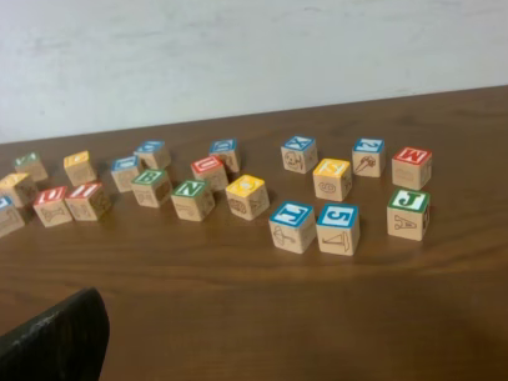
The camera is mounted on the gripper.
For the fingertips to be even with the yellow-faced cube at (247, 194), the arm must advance 26.9 cm.
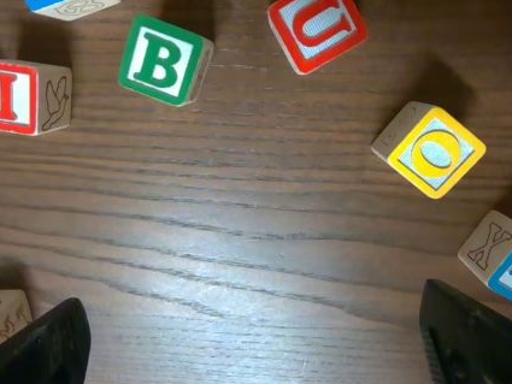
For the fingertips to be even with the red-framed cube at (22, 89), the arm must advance 9.5 cm.
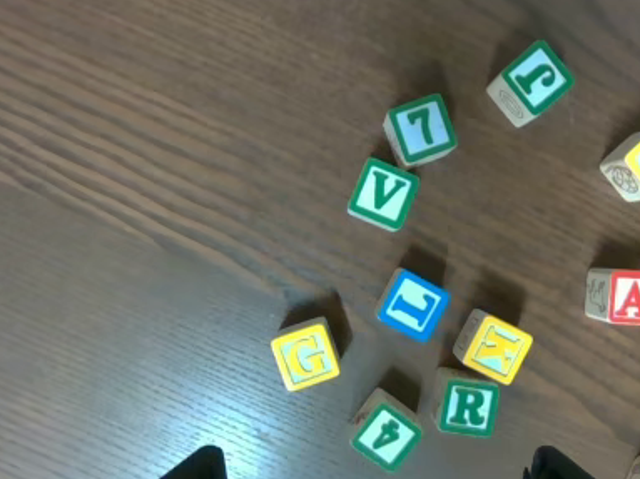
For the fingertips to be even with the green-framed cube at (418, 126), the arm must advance 22.2 cm.
